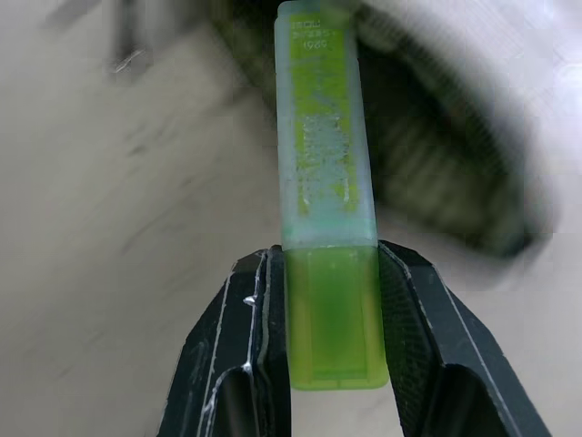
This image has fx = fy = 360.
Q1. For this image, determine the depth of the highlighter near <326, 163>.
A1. Around 9.5 cm.

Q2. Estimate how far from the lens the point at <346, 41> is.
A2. Around 10.5 cm.

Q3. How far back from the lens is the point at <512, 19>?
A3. Around 17.9 cm.

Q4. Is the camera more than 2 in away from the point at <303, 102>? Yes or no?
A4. Yes.

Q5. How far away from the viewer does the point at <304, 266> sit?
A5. Around 8.9 cm.

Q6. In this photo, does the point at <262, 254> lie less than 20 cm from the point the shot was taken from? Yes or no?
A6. Yes.

